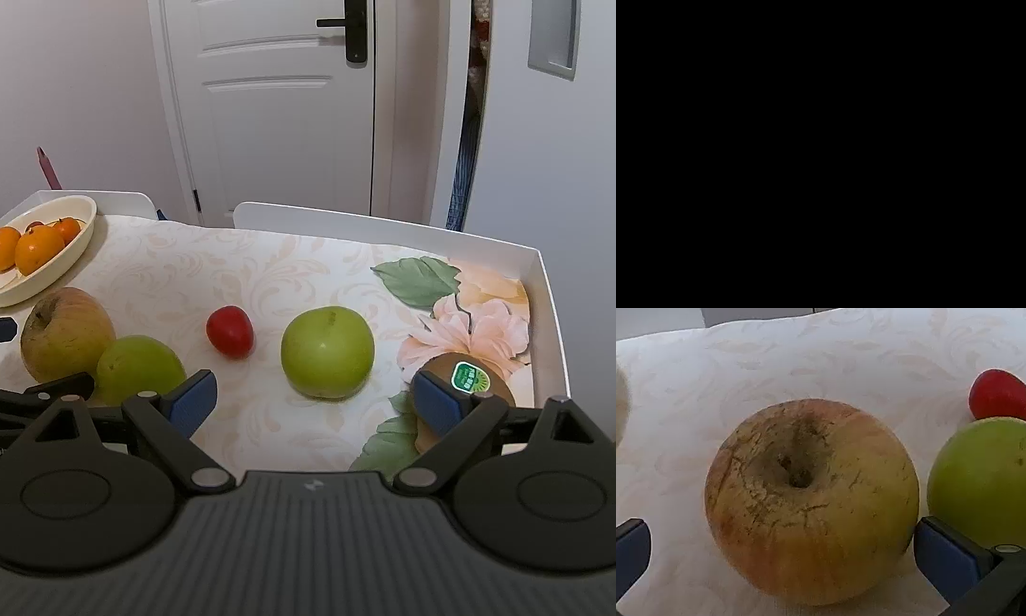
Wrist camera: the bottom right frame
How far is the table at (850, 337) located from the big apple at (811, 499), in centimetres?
Straight line: 18.2 centimetres.

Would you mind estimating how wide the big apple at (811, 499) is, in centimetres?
About 6.9 centimetres across.

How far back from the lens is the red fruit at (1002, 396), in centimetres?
Approximately 20.3 centimetres.

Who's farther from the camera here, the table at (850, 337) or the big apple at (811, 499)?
The table is further away.

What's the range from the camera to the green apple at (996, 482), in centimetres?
13.9 centimetres.

